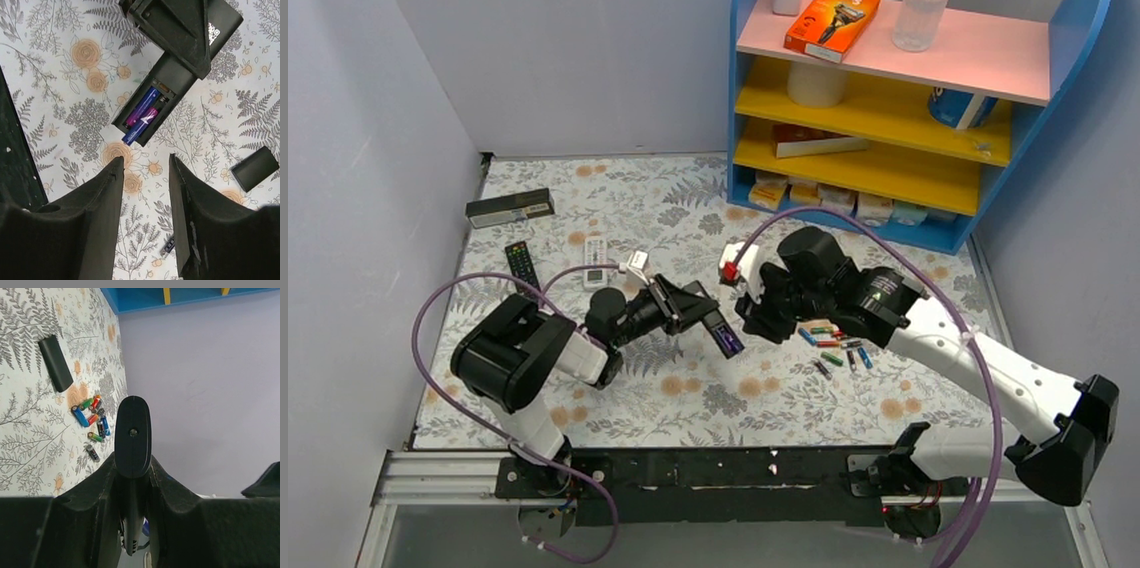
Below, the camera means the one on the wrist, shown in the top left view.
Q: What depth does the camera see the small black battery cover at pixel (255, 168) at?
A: The small black battery cover at pixel (255, 168) sits about 351 millimetres away.
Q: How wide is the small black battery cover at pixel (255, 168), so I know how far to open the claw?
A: The small black battery cover at pixel (255, 168): about 39 millimetres.
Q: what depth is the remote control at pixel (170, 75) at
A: Looks like 228 millimetres.
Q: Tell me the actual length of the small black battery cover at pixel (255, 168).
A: I'd put the small black battery cover at pixel (255, 168) at 64 millimetres.
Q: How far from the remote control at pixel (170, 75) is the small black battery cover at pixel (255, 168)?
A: Approximately 207 millimetres.
